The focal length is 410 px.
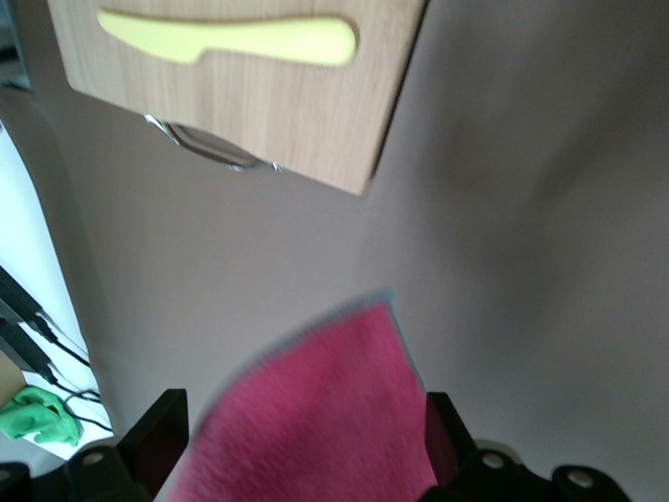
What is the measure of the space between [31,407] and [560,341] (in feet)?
3.156

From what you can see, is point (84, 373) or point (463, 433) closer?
point (463, 433)

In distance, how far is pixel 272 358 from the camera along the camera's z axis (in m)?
0.180

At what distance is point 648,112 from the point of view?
0.202m

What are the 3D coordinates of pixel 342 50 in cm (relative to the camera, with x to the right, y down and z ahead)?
(0.3, -10.8, 21.5)

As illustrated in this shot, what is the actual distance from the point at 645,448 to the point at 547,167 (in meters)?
0.269

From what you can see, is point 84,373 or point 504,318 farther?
point 84,373

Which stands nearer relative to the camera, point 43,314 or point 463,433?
point 463,433

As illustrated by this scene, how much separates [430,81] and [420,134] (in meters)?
0.031

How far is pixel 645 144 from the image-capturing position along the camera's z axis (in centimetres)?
21.0

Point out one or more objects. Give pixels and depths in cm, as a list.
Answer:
- cloth (324, 418): 16.4 cm

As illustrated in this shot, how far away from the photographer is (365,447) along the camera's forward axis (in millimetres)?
162

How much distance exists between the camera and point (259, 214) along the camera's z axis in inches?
12.91

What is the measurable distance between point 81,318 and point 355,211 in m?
0.463

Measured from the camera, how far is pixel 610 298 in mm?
266

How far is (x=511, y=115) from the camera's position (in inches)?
8.80

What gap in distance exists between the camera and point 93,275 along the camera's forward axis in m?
0.473

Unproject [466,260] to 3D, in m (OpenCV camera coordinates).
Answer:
(0.092, 0.006, 0.287)
